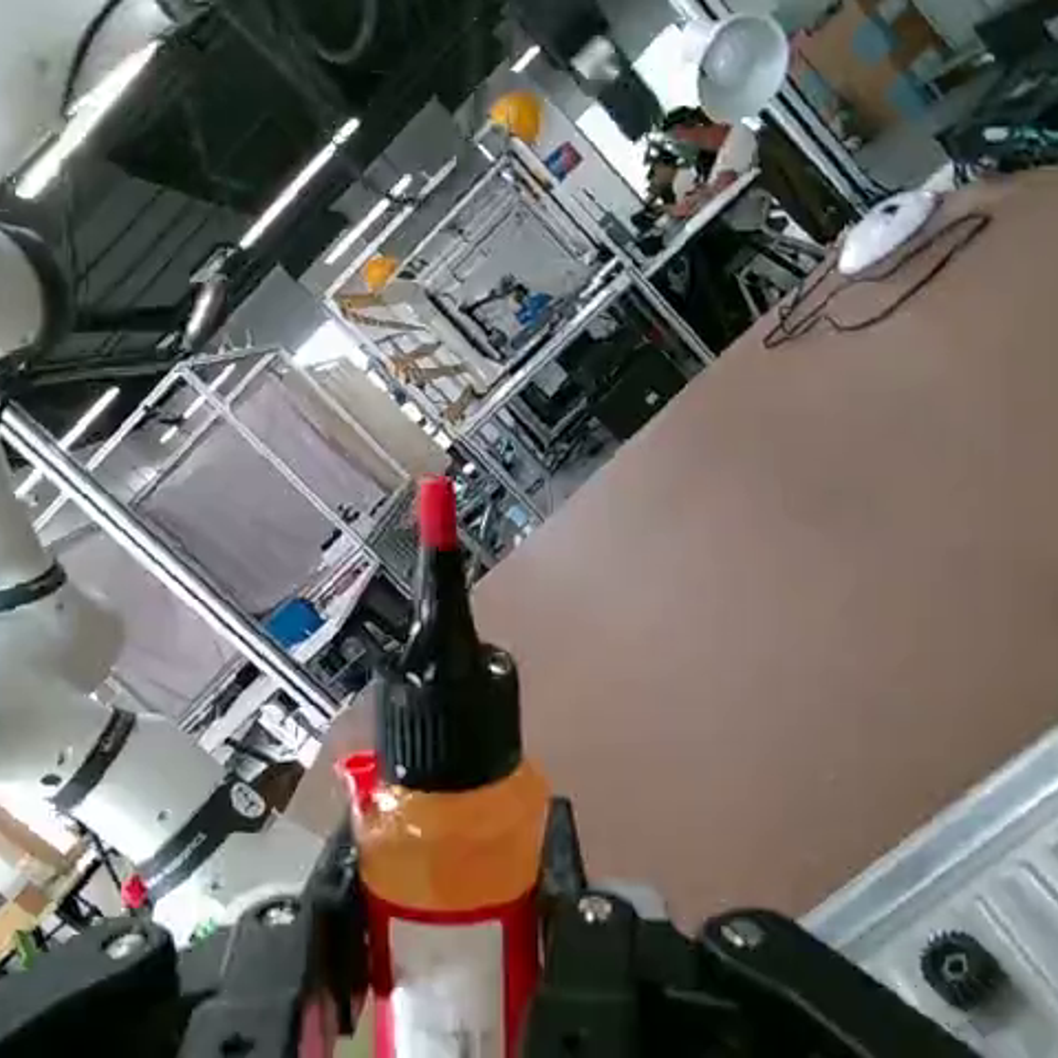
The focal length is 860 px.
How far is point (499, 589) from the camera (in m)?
1.23
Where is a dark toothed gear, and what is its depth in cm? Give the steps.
Pixel: (962, 970)
Opposite edges: (937, 992), (984, 945)
Size in pixels = sqrt((984 - 937)**2 + (992 - 945)**2) = 66 px
True size ~ 2.2 cm
Distance = focal length * true size / size in pixels = 860 * 2.2 / 66 = 28.7 cm
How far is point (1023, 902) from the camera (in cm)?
28.5
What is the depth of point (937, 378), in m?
0.66
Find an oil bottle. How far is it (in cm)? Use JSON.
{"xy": [452, 810], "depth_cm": 11.3}
